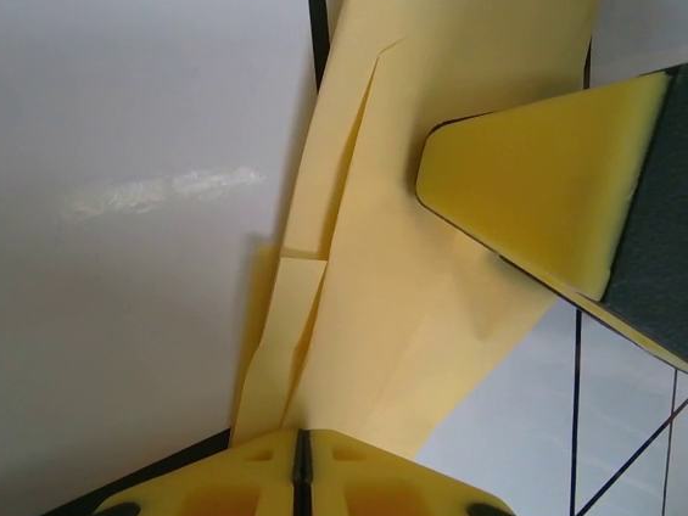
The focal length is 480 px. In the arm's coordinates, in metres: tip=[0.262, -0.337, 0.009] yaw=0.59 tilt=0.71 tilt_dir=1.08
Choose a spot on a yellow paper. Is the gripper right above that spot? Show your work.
Yellow paper: at (278, 357)
Going straight down, the gripper lands at: (298, 447)
Error right in the image ≈ -0.006 m
Error up in the image ≈ 0.020 m
Image right, in the arm's axes = (cos(yaw), sin(yaw)) = (cos(0.59), sin(0.59)) = (0.831, 0.556)
Image up, in the arm's axes = (-sin(yaw), cos(yaw)) = (-0.556, 0.831)
Move = error right × image right + error up × image up = -0.006 × (0.831, 0.556) + 0.020 × (-0.556, 0.831) = (-0.016, 0.013) m
New position = tip + move = (0.262, -0.337) + (-0.016, 0.013) = (0.246, -0.324) m
Distance to move = √((-0.016)² + 0.013²) = 0.021 m
Lined up (within 0.02 m)? 0.021 ≥ 0.02, so no
